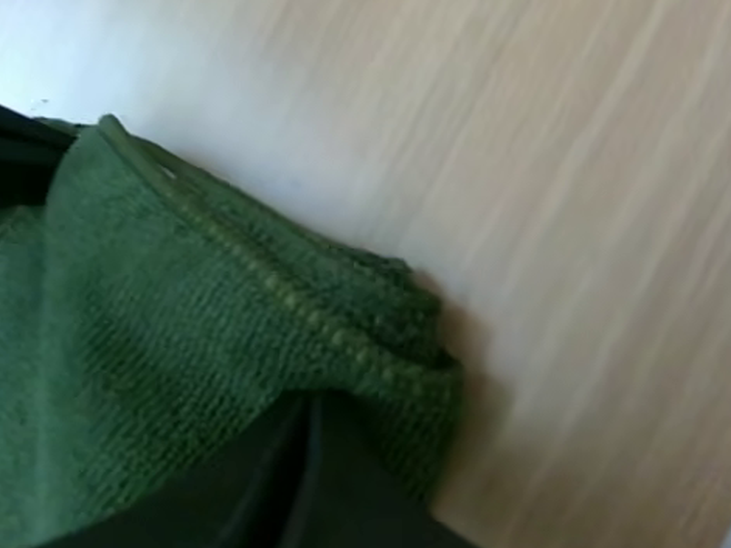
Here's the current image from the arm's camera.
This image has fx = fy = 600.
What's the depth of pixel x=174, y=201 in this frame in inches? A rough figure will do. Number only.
6
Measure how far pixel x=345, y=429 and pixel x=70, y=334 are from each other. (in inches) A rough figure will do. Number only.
4
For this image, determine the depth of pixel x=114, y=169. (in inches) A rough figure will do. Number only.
6
